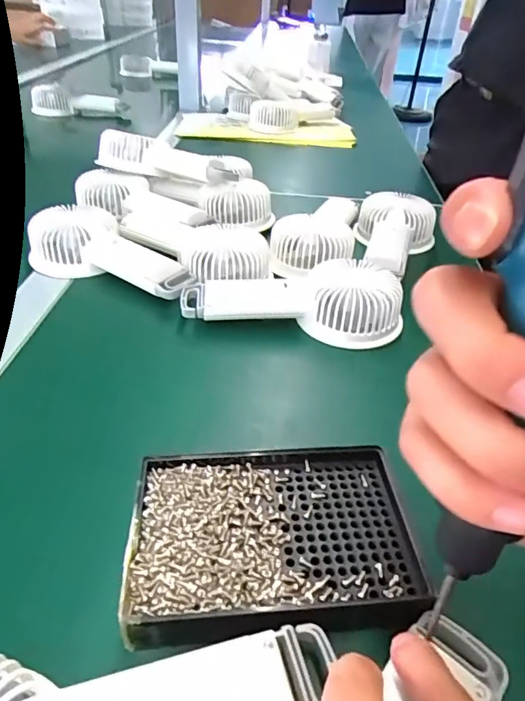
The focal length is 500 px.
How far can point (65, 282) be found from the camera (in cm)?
46.1

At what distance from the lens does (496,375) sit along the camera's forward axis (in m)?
0.128

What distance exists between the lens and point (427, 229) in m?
0.535

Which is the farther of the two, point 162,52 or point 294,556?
point 162,52

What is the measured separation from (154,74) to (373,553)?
1352 mm

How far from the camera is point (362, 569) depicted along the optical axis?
0.775 feet

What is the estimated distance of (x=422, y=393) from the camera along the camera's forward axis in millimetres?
149

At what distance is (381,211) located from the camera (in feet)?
1.745

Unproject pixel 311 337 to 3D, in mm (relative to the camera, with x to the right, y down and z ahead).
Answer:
(40, -10, 407)

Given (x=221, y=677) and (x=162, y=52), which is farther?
(x=162, y=52)

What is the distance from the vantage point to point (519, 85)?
1.876 ft

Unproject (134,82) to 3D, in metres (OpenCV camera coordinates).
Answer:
(-0.321, -0.675, 1.247)

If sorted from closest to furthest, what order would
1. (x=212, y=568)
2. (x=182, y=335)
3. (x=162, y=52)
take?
(x=212, y=568)
(x=182, y=335)
(x=162, y=52)

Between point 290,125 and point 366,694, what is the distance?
2.851ft

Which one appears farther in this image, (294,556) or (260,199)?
(260,199)

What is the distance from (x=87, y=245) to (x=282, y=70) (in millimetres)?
2395

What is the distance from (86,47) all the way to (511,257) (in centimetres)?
187.7

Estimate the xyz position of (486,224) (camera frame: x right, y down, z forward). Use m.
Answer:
(0.056, -0.032, 0.124)

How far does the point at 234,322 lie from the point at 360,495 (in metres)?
0.187

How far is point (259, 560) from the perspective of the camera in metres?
0.236

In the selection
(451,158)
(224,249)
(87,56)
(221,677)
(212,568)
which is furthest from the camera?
(87,56)

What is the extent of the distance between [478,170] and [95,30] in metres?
1.523

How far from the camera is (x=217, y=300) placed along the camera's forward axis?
0.404 meters
